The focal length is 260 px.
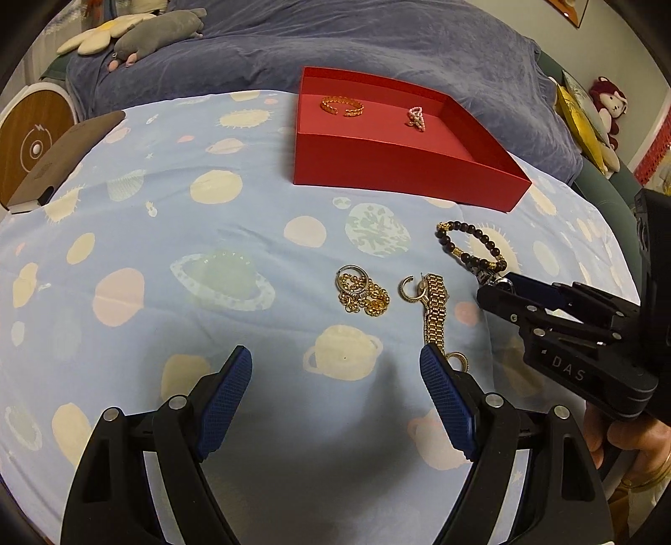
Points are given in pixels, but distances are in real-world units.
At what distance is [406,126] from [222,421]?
0.377 metres

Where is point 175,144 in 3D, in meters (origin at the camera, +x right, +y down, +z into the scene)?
(-0.174, -0.148, 0.212)

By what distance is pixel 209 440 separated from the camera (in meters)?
0.064

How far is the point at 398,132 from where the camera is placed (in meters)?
0.291

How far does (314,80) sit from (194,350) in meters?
0.378

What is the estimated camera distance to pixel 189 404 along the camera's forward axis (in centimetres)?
6.9

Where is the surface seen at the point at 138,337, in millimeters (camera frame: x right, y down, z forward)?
(-118, 33, 119)

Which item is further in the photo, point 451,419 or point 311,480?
point 311,480

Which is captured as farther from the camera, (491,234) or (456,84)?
(456,84)

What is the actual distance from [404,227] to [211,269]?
0.476 ft

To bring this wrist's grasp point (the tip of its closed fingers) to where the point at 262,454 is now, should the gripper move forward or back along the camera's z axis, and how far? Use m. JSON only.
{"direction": "back", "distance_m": 0.026}

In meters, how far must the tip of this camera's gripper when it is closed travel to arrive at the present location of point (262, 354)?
0.040

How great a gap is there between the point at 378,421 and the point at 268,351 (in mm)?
70

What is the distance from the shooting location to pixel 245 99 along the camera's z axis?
284mm

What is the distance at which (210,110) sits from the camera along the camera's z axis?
25.6cm

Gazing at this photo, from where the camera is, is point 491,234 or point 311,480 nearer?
point 311,480

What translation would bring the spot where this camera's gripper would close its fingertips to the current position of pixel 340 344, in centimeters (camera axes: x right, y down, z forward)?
(0.2, 0.0, 1.2)

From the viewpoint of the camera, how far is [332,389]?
0.129 meters

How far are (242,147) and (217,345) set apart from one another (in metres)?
0.192

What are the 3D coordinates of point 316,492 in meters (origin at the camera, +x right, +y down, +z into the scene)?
(-0.010, 0.106, 0.098)

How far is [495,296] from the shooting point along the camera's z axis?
0.505ft

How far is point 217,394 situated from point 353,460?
0.261 feet

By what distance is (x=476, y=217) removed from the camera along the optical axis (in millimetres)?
226

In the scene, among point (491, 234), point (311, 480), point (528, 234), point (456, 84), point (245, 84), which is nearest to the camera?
point (311, 480)

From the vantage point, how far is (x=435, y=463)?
113 mm

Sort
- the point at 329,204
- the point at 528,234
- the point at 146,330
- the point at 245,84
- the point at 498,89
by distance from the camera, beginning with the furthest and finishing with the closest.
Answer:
the point at 498,89 > the point at 245,84 > the point at 528,234 > the point at 329,204 > the point at 146,330

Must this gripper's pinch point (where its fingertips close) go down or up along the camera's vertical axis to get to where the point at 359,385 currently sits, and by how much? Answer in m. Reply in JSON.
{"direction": "down", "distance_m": 0.021}
